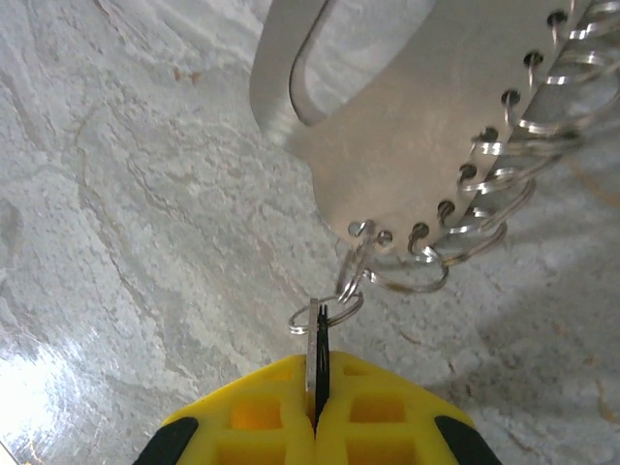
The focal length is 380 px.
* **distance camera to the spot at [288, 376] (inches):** 3.2
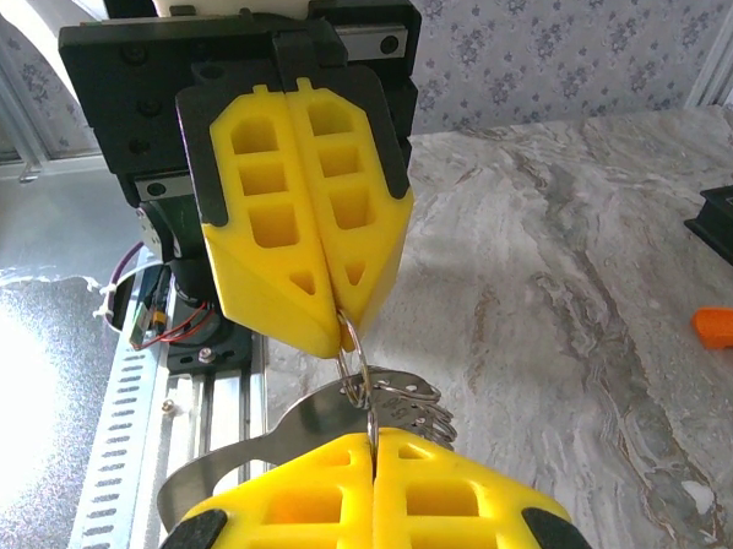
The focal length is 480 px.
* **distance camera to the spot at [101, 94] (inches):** 4.9
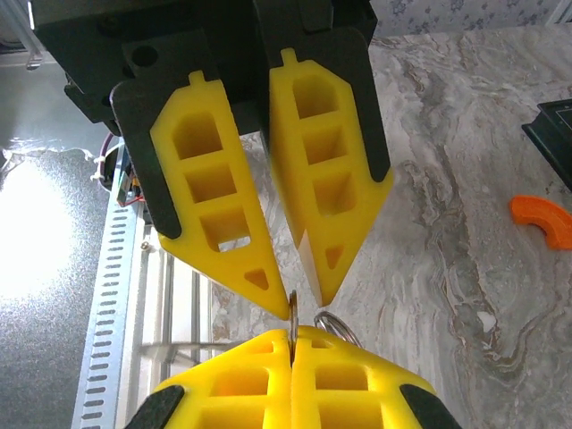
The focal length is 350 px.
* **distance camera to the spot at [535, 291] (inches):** 15.2
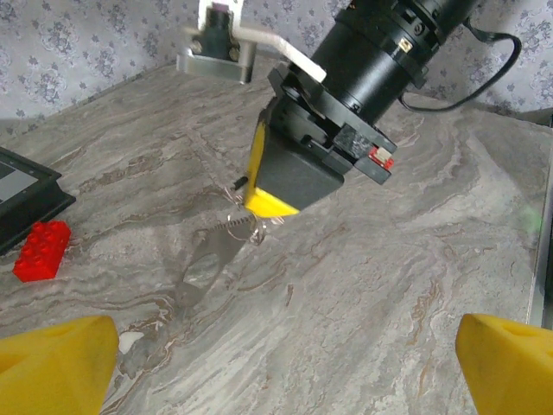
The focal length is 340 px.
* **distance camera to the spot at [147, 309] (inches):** 12.4
